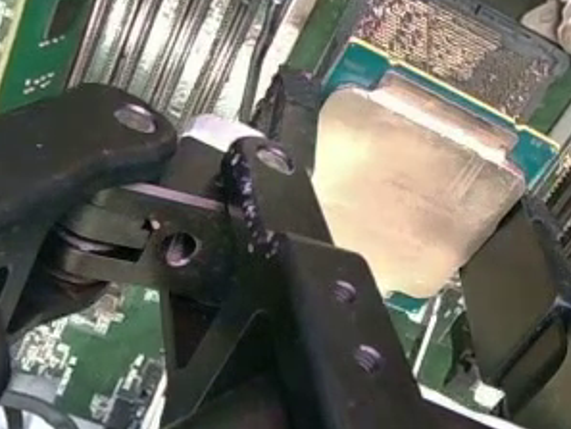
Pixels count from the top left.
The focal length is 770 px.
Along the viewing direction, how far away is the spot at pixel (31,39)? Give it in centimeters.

15.5 centimeters

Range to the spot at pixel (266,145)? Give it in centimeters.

11.6 centimeters

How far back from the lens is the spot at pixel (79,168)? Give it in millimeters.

93 millimeters

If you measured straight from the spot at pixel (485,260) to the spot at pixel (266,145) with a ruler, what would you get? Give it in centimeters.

5.6 centimeters

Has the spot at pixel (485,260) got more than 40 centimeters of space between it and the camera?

No

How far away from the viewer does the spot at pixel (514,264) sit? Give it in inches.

5.4 inches

